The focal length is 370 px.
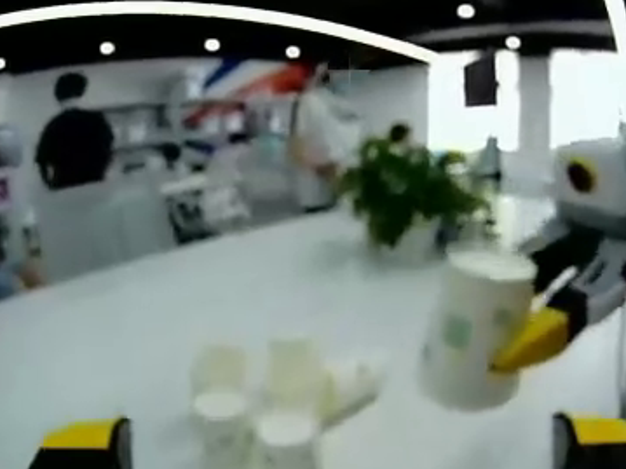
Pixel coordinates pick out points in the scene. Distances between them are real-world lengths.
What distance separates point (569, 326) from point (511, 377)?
4.6 cm

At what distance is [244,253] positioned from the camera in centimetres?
107.0

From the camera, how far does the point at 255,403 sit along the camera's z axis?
34.3 cm

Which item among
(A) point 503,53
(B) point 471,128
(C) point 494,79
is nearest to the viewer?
(C) point 494,79

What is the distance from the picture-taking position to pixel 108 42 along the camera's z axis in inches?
156.56

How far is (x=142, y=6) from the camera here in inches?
110.41

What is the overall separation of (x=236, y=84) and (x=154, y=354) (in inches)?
217.89

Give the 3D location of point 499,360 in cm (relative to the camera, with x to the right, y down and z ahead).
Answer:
(10.3, 6.8, 17.9)

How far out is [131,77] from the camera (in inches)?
172.00

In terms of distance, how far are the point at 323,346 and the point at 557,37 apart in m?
5.660

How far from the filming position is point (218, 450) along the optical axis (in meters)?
0.309

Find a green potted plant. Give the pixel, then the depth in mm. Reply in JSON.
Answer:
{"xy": [403, 194], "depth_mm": 794}

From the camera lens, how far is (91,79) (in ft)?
13.129

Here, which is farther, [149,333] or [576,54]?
[576,54]

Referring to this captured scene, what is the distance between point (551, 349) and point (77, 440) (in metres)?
0.225

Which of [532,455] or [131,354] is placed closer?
[532,455]

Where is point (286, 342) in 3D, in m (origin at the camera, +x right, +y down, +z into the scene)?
(-0.032, 0.130, 0.434)

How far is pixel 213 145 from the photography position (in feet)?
17.106
